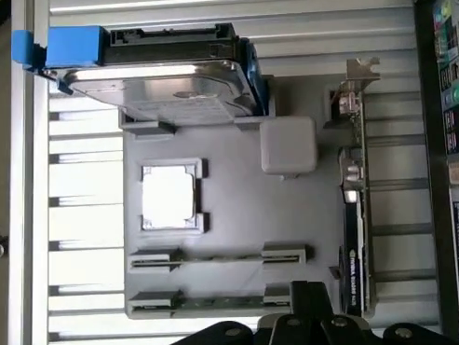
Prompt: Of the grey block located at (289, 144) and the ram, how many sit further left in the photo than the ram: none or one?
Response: None.

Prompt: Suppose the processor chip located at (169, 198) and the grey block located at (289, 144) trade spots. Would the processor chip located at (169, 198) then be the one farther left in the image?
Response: No.

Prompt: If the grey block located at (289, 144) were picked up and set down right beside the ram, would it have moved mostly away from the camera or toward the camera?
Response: Away from the camera.

